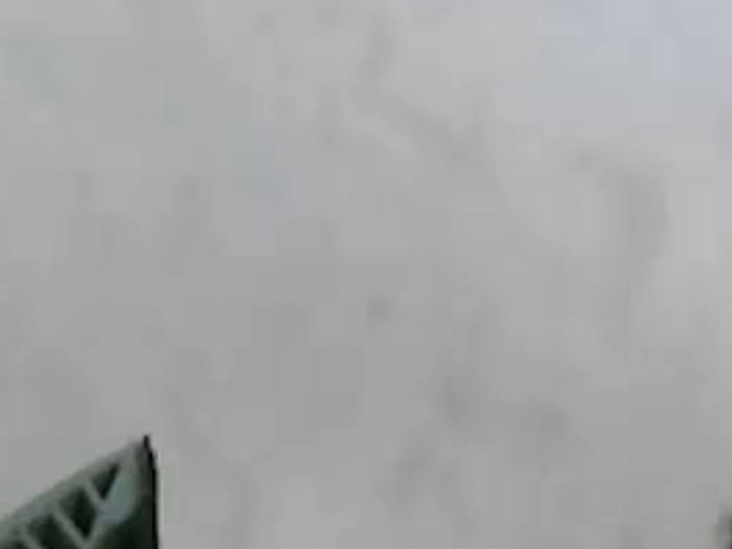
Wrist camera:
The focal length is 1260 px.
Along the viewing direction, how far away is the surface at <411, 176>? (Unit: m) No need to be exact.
About 0.17 m.
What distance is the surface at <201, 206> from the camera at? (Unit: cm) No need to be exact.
About 17 cm.
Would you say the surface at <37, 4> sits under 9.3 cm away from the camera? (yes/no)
No.
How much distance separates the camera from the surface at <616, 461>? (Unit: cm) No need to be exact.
About 17 cm.
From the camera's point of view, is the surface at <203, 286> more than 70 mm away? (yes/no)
Yes.
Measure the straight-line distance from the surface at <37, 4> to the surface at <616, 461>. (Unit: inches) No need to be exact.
About 4 in.
